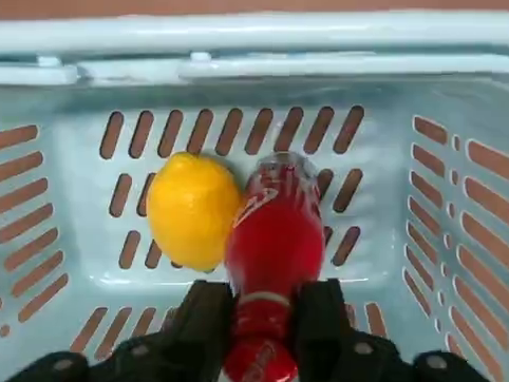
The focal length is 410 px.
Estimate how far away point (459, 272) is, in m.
0.223
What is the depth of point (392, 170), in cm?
30.5
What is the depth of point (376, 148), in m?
0.301
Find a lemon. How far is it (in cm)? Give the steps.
Location: (194, 211)
Edges: (172, 262), (209, 159)
Size in the image = sqrt((209 - 172)**2 + (262 - 159)**2) = 109 px
Real size ~ 7.6 cm
Distance = focal length * real size / size in the image = 410 * 7.6 / 109 = 28.6 cm
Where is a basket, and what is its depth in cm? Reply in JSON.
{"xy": [373, 29], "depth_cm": 11.0}
